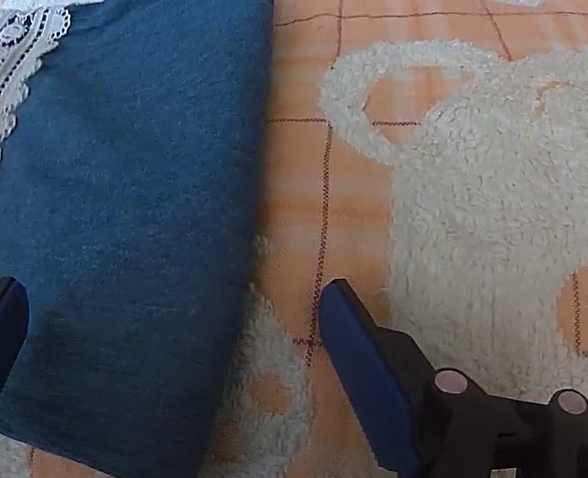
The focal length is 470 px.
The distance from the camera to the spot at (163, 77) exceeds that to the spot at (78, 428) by 6.7 cm.
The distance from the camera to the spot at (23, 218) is 13.9 cm.
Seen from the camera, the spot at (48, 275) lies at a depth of 12.5 cm.
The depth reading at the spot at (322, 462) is 10.7 cm.
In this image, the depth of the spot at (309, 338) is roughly 12.2 cm.
